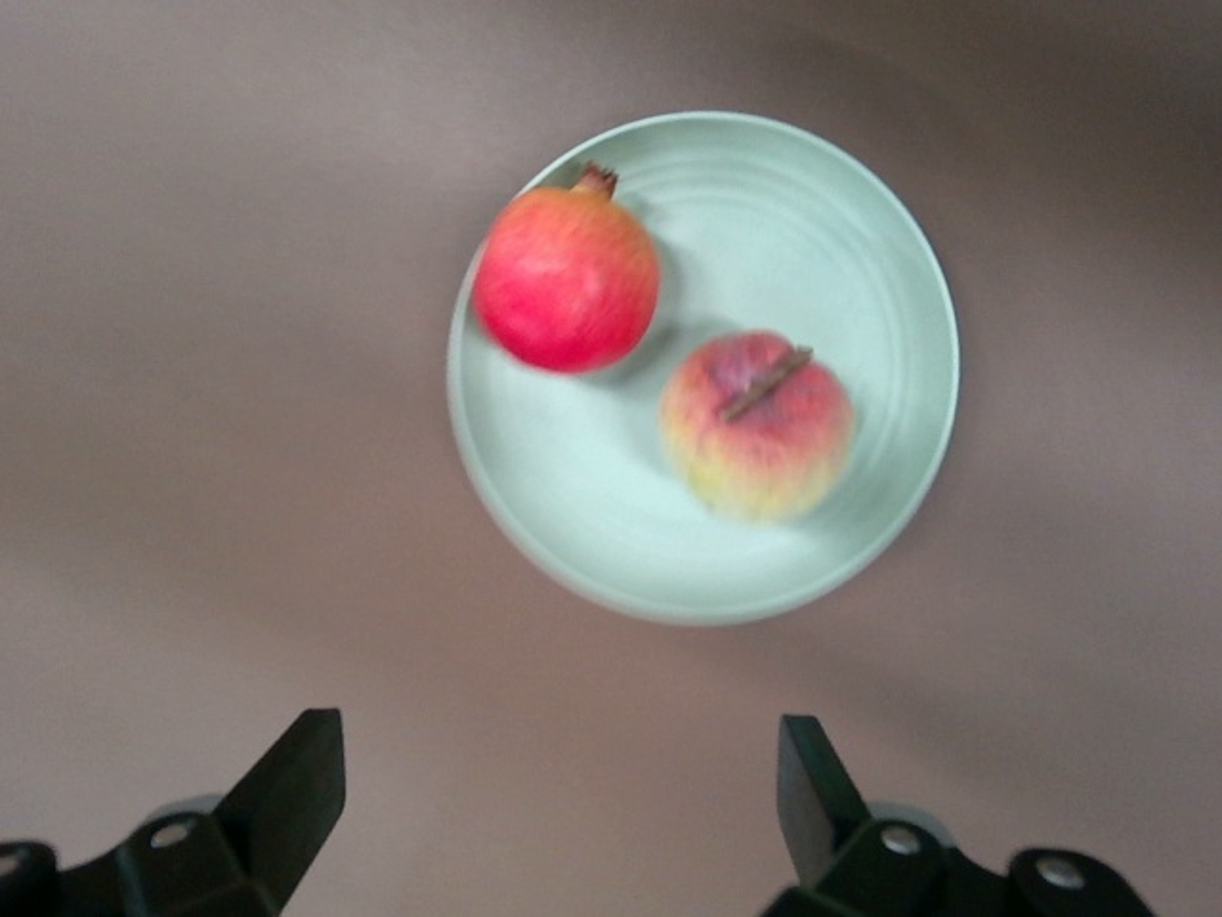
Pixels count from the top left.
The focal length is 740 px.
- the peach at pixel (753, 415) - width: 8 centimetres
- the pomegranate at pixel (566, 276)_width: 8 centimetres
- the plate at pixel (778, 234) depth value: 33 centimetres
